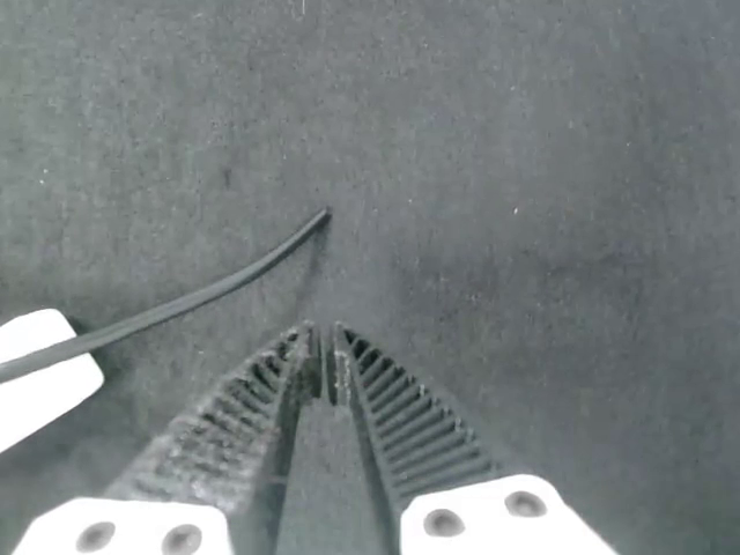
distance from camera to the spot at x=609, y=513: 0.167 m
depth diff the spot at x=500, y=213 - the spot at x=190, y=533: 0.102 m
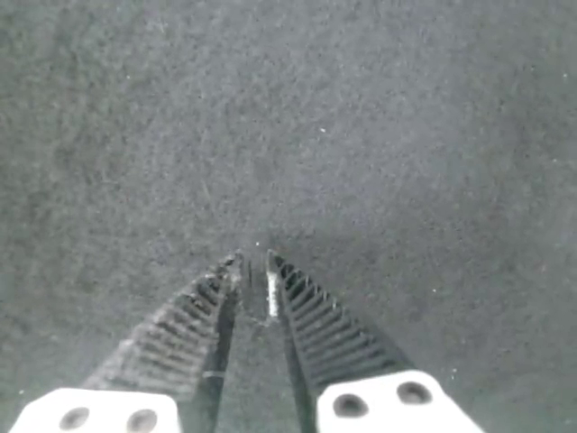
distance from camera to the spot at x=421, y=51: 0.131 m
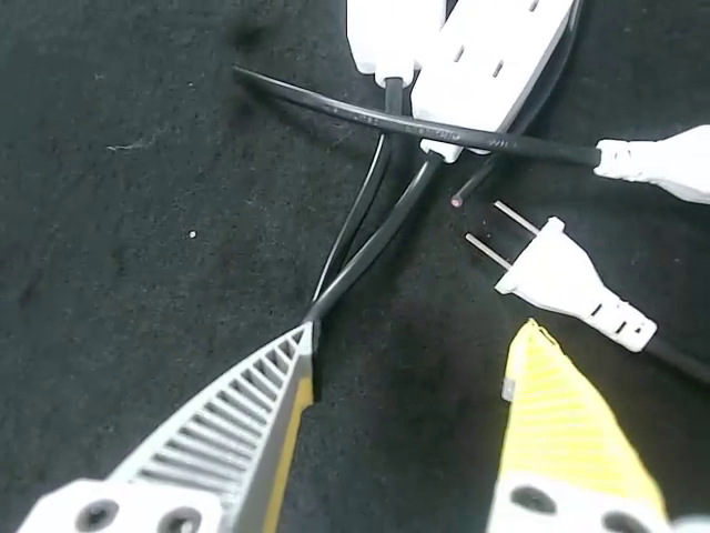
distance from camera to the spot at x=521, y=134: 0.152 m
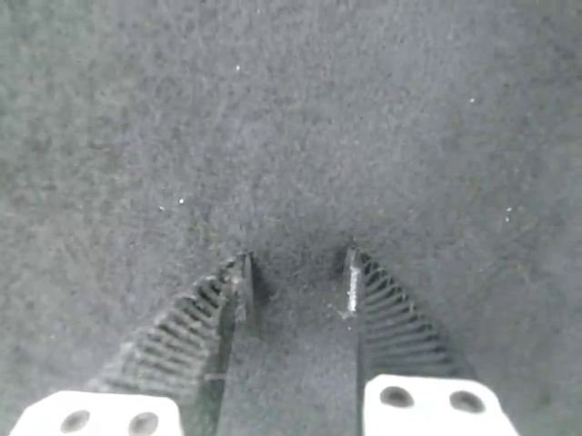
distance from camera to the spot at x=46, y=19: 0.104 m
